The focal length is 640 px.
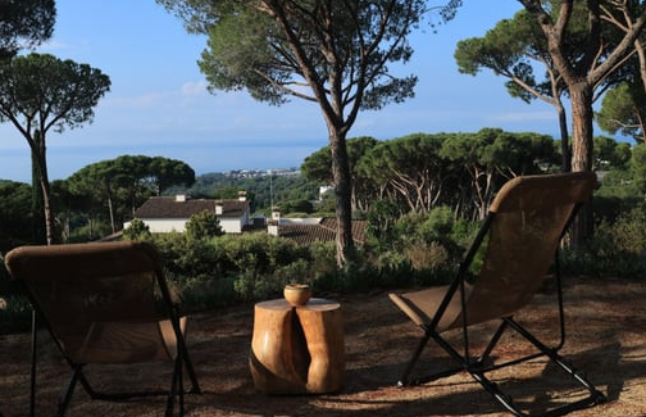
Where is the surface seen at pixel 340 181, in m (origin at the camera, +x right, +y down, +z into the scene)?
(0.27, -0.44, 10.40)

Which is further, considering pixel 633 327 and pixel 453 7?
pixel 453 7

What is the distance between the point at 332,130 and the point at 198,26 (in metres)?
3.07

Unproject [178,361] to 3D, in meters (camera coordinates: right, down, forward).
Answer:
(-0.54, 0.57, 2.41)

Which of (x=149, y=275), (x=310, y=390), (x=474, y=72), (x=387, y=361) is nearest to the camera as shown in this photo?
(x=149, y=275)

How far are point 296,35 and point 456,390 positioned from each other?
9.15 m

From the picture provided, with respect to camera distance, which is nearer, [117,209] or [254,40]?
[254,40]

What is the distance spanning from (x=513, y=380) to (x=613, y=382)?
0.40m

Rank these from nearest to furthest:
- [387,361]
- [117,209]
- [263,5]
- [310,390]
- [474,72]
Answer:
[310,390] < [387,361] < [263,5] < [474,72] < [117,209]

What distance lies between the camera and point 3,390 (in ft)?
10.4

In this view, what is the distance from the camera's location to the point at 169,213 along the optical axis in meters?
34.2

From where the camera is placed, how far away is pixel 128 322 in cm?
245

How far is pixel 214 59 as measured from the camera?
12.4 metres

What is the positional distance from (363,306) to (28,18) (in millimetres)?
9460

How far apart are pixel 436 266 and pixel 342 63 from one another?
20.4 ft

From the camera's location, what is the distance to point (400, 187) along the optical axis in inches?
1106

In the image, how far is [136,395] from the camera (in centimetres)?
278

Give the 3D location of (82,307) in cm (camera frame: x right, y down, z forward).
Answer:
(-90, 37, 237)

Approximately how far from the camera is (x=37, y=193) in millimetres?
19888

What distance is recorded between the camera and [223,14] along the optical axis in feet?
35.4

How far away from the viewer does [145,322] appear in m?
2.47

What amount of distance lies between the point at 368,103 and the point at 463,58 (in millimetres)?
3859

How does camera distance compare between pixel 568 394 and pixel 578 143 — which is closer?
pixel 568 394
